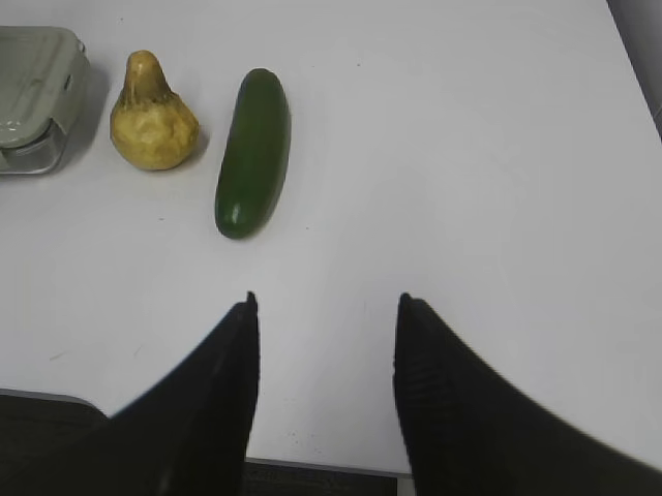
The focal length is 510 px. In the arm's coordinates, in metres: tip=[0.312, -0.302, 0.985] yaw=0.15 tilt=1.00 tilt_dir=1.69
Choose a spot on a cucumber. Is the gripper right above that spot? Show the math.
Cucumber: pixel (253, 150)
Spot straight below the gripper: (305, 470)
Error right in the picture: about -0.044 m
Error up in the picture: about 0.223 m
Picture right, in the arm's axes = (cos(yaw), sin(yaw)) = (cos(0.15), sin(0.15)) = (0.989, 0.149)
Picture up, in the arm's axes = (-sin(yaw), cos(yaw)) = (-0.149, 0.989)
Move = error right * picture right + error up * picture up = -0.044 * (0.989, 0.149) + 0.223 * (-0.149, 0.989) = (-0.077, 0.214) m
Goal = tip + move = (0.312, -0.302) + (-0.077, 0.214) = (0.235, -0.088) m
Length of the move = sqrt((-0.077)^2 + 0.214^2) = 0.227 m
Lined up (within 0.02 m)? 0.227 >= 0.02, so no
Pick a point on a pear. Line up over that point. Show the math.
Pear: pixel (151, 115)
Spot straight below the gripper: (305, 470)
Error right in the picture: about -0.122 m
Error up in the picture: about 0.244 m
Picture right, in the arm's axes = (cos(yaw), sin(yaw)) = (cos(0.15), sin(0.15)) = (0.989, 0.149)
Picture up, in the arm's axes = (-sin(yaw), cos(yaw)) = (-0.149, 0.989)
Move = error right * picture right + error up * picture up = -0.122 * (0.989, 0.149) + 0.244 * (-0.149, 0.989) = (-0.157, 0.223) m
Goal = tip + move = (0.312, -0.302) + (-0.157, 0.223) = (0.155, -0.079) m
Length of the move = sqrt((-0.157)^2 + 0.223^2) = 0.273 m
Lined up before the move (within 0.02 m)? 0.273 >= 0.02, so no
